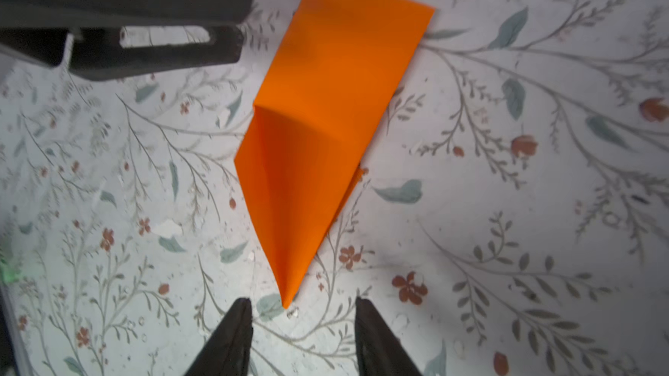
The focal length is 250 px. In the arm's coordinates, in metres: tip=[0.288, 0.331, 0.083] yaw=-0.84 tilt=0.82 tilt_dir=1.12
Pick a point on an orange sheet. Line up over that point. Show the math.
Orange sheet: at (352, 38)
Spot straight below the gripper: (341, 287)
Offset right in the image ≈ 0.017 m
Offset up in the image ≈ 0.155 m
Image right, in the arm's axes = (cos(yaw), sin(yaw)) = (cos(-0.84), sin(-0.84)) = (0.667, -0.745)
Image up, in the arm's axes = (-sin(yaw), cos(yaw)) = (0.745, 0.667)
Move = offset right × image right + offset up × image up = 0.017 × (0.667, -0.745) + 0.155 × (0.745, 0.667) = (0.127, 0.091) m
Target = tip + move = (0.288, 0.331) + (0.127, 0.091) = (0.415, 0.422) m
Length of the move = √(0.127² + 0.091²) = 0.156 m
Already lined up (within 0.02 m)? 0.156 ≥ 0.02, so no
